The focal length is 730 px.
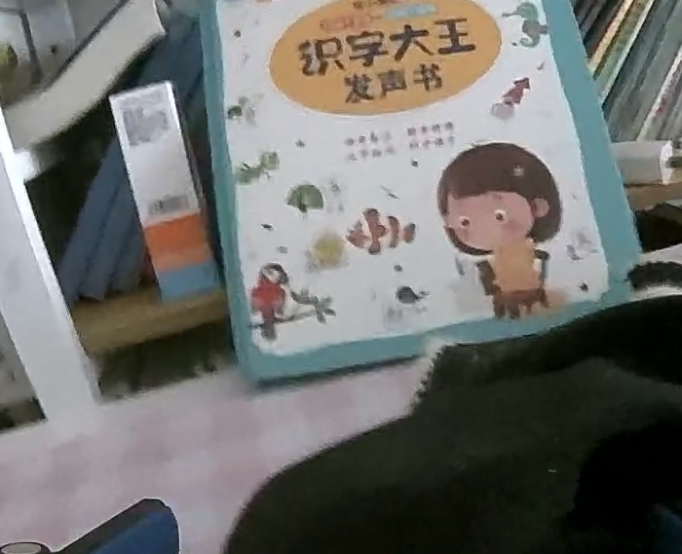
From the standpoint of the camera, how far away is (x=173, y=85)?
44.5 centimetres

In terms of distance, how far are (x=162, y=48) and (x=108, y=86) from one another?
0.169ft

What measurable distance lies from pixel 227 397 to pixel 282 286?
0.072m

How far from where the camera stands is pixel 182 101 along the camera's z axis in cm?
46.9

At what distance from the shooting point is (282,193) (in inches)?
16.62

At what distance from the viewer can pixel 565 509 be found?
0.134 meters

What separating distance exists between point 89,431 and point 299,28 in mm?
279

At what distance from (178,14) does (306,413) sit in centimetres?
29.1

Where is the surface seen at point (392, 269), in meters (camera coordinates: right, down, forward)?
(0.028, -0.004, 0.406)

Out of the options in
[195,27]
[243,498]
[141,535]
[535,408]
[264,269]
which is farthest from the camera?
[195,27]

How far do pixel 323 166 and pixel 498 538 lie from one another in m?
0.312

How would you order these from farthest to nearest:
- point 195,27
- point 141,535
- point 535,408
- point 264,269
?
1. point 195,27
2. point 264,269
3. point 535,408
4. point 141,535

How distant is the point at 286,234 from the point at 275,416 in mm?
105

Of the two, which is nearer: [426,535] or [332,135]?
[426,535]

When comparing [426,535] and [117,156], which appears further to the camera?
[117,156]

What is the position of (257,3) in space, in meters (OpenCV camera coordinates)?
(-0.056, -0.177, 0.449)

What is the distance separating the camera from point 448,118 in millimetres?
420

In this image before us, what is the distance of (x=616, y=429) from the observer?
0.139 metres

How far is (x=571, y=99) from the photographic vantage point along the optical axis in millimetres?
416

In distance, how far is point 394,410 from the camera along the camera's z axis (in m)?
0.354

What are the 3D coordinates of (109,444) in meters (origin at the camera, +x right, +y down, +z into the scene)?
(-0.133, 0.093, 0.392)

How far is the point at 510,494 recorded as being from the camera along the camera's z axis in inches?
5.40

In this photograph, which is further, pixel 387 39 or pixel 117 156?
pixel 117 156
